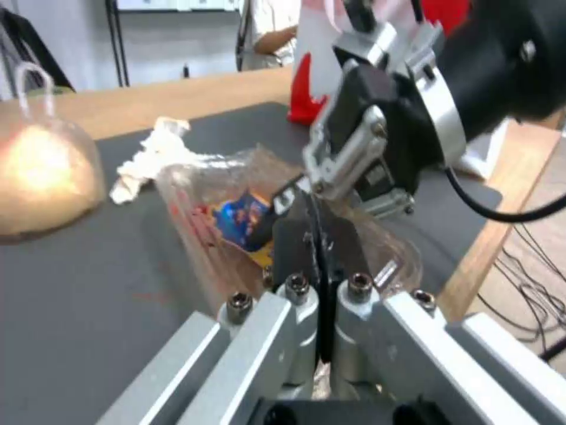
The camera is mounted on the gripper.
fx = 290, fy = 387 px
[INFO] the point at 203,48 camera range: 300.0 centimetres.
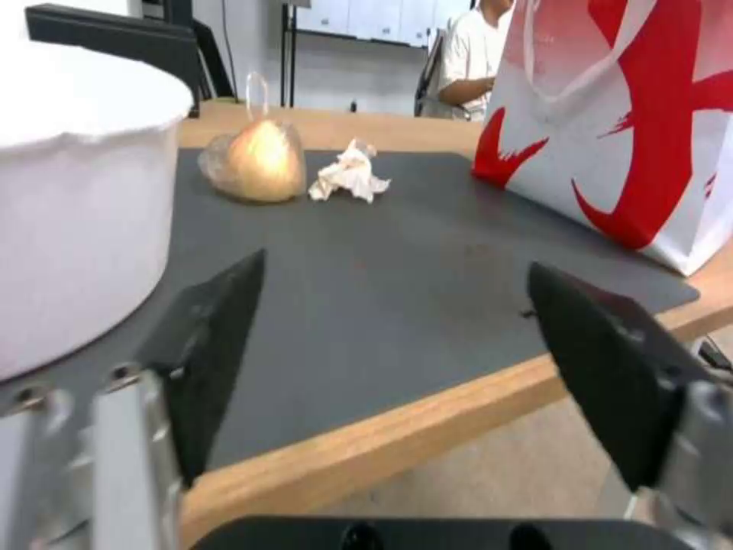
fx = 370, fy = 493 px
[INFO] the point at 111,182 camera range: 17.1 centimetres.
